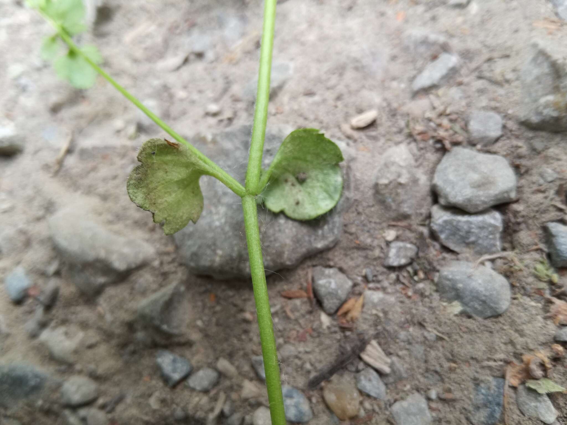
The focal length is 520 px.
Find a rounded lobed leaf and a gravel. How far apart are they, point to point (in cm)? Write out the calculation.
Rounded lobed leaf: at (167, 184), depth ≈ 13.1 cm
Gravel: at (95, 250), depth ≈ 15.0 cm
Gap across the image ≈ 3.1 cm
Depth gap = 15.0 - 13.1 = 1.9 cm
Straight-line distance = √(gap across the image² + depth gap²) = √(3.1² + 1.9²) = 3.6 cm
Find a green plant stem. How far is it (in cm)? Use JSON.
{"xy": [155, 118], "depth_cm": 15.2}
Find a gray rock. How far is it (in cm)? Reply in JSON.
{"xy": [228, 223], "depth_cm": 14.6}
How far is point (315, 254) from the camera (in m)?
0.146
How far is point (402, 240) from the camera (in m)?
0.143
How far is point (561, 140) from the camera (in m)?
0.133
